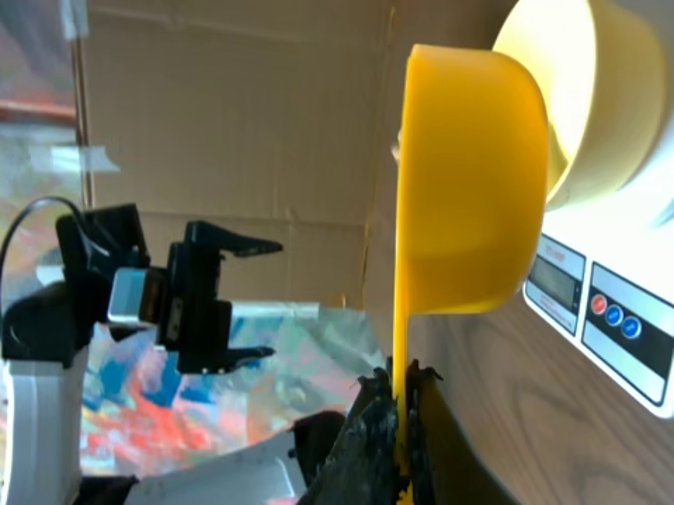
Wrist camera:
Q1. Identify whether the scale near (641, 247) is left or right of the gripper in the image.
A1. right

Q2. how far left or right do the fingers have to go to be in line with the bright yellow scoop
A2. right 1.8 centimetres

Q3. Approach-axis distance from fingertips to the scale, please.
A3. 14.1 centimetres

Q4. up or down, tool frame, gripper line to the bright yellow scoop, how far
A4. up 5.5 centimetres

Q5. Checking: how far is the bright yellow scoop from my camera right now?
A5. 8.8 centimetres

